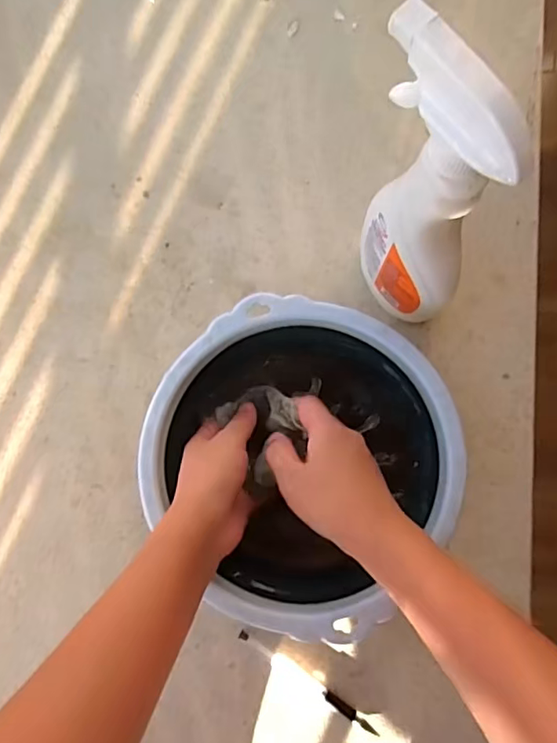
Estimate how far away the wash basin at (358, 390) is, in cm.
43.2
